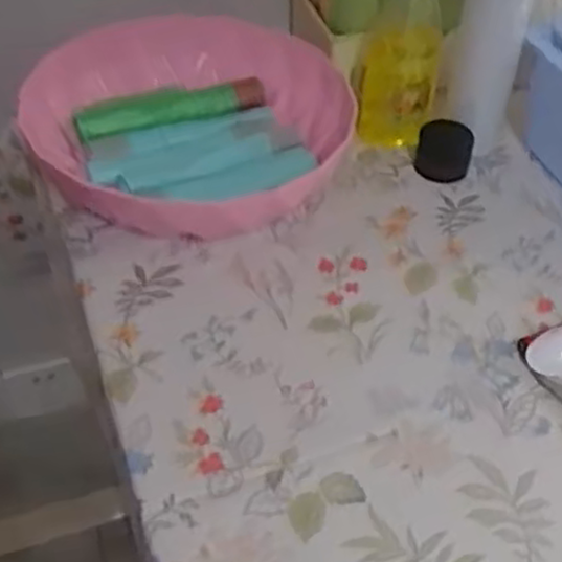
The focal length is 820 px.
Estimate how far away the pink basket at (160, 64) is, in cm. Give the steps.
Opposite edges: (17, 117), (353, 132)
Real size: about 26.2 cm
Size in the image = sqrt((353 - 17)^2 + (132 - 117)^2) = 336 px
Distance from the camera = focal length * real size / size in the image = 820 * 26.2 / 336 = 63.9 cm
